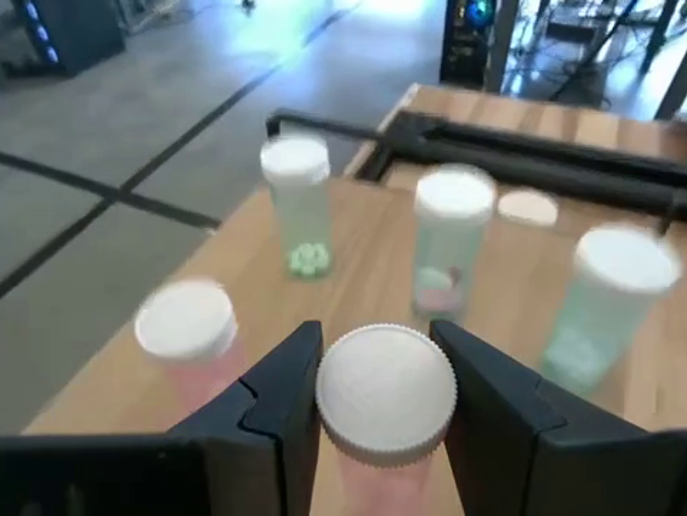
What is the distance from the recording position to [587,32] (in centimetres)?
224.8

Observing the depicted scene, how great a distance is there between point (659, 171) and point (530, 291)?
14.52 inches

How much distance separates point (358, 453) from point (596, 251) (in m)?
0.10

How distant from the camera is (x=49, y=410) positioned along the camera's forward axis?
17.1cm

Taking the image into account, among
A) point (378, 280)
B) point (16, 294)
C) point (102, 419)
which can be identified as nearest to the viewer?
point (102, 419)

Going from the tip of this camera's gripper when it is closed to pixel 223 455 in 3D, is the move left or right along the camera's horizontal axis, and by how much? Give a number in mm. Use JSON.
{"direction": "left", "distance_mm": 18}

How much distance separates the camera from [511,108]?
60.7cm

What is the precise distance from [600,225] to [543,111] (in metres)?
0.22

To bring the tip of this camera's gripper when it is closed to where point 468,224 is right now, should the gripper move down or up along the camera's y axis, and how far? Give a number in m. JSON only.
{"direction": "up", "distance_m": 0.031}

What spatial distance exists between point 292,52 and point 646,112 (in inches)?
73.97

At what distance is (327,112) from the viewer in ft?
7.42

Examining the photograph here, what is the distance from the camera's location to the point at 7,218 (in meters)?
1.81

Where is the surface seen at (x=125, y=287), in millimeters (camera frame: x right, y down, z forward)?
(-733, 98, 1528)

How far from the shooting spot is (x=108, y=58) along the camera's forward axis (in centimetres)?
287.4

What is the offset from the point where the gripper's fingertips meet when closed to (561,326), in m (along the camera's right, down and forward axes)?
(0.067, 0.003, 0.050)

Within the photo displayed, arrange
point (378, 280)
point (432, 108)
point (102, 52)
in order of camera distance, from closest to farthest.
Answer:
point (378, 280) < point (432, 108) < point (102, 52)

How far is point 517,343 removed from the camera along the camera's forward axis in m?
0.18

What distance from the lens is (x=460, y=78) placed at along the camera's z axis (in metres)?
2.35

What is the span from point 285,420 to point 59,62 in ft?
10.83

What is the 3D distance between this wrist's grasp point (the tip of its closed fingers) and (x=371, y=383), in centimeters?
2.7

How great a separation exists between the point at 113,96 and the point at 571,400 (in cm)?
290.8

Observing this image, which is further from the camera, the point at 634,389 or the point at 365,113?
the point at 365,113

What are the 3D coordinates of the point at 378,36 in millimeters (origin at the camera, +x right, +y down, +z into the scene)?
(213, -1365, 2869)

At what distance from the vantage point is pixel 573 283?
14.5 centimetres

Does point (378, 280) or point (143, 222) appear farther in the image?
point (143, 222)

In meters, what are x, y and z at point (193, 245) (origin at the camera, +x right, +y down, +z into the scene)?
(-0.539, -0.044, 1.651)

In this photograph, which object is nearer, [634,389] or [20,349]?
[634,389]
